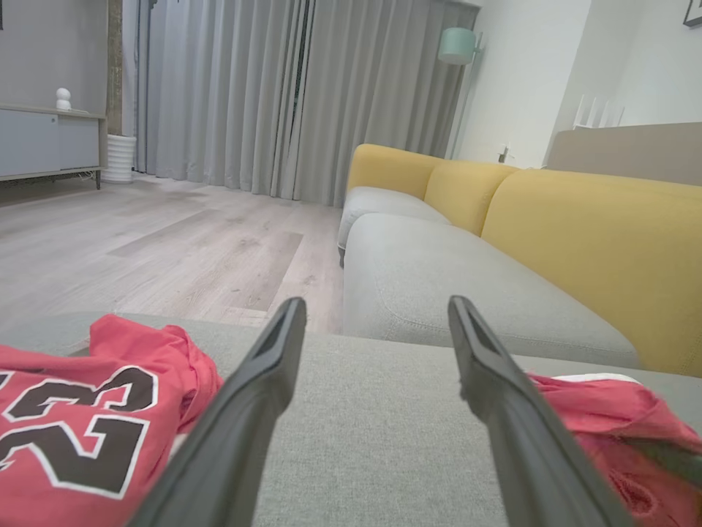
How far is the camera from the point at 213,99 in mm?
3345

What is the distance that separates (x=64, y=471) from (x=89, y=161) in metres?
2.798

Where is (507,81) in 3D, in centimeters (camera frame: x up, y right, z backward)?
(121.8, 104.5, -235.8)

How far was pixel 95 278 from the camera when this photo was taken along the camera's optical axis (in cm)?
128.5

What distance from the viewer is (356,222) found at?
1.501 m

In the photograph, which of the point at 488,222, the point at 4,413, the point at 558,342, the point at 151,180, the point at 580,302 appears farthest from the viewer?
the point at 151,180

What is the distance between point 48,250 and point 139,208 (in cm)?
86.8

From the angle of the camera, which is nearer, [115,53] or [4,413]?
[4,413]

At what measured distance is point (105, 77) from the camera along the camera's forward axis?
2.692m

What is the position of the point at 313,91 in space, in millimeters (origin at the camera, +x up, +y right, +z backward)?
(1576, -340, -3375)

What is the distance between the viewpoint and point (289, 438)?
260 millimetres

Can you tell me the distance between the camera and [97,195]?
94.55 inches

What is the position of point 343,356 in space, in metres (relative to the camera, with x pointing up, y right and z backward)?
(-0.102, -0.008, -0.388)

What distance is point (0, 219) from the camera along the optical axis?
167.3 centimetres

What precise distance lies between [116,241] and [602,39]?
8.003ft

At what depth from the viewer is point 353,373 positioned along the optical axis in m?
0.355

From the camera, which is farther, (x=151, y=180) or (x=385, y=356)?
(x=151, y=180)

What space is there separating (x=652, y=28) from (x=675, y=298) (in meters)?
1.607

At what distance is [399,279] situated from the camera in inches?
29.87

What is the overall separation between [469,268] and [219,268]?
1.101 metres

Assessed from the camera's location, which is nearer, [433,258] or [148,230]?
[433,258]

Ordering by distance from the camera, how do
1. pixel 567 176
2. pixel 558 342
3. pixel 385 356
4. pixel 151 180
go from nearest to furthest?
pixel 385 356
pixel 558 342
pixel 567 176
pixel 151 180

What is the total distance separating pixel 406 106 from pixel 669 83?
229.8 centimetres
